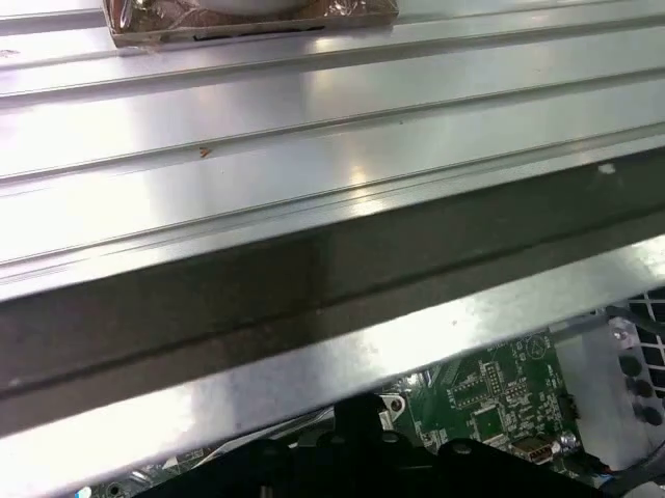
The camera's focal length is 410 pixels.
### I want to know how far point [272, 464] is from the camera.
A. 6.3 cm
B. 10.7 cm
B. 10.7 cm

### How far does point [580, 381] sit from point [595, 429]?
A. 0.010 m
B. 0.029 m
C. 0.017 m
B. 0.029 m

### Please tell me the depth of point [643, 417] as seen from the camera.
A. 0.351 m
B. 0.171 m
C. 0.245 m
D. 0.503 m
C. 0.245 m

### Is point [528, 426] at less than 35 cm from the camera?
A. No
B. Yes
B. Yes

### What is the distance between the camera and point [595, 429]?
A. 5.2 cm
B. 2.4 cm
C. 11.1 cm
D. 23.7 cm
D. 23.7 cm

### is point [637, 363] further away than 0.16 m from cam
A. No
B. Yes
B. Yes

